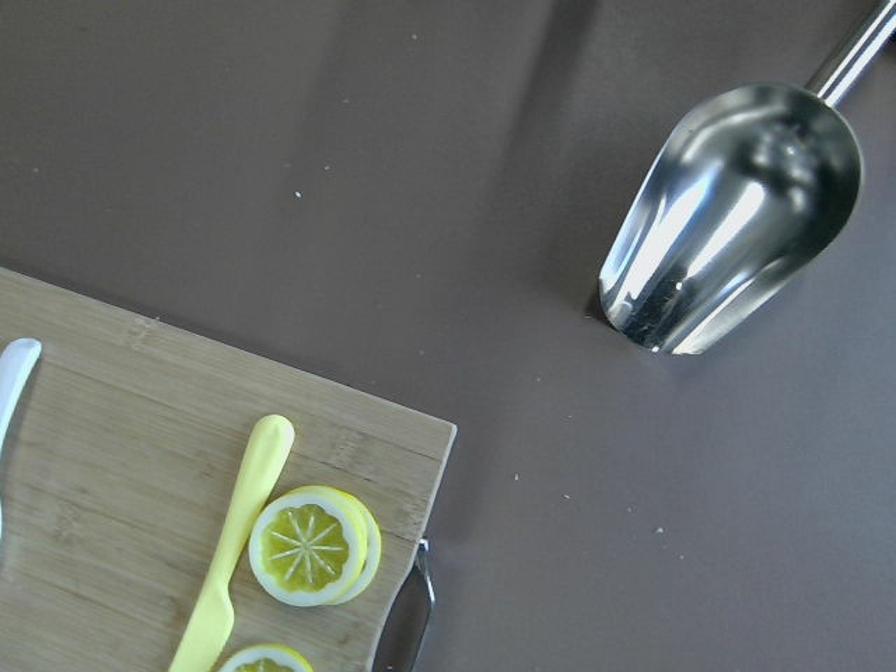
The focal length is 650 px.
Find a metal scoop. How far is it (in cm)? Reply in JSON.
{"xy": [728, 209], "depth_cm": 34.2}
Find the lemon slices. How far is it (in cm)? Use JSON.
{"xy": [310, 543], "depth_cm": 33.3}
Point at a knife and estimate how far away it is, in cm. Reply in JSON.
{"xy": [231, 546], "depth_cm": 33.9}
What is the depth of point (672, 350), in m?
0.348
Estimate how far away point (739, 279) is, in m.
0.336
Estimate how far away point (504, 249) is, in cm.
37.2
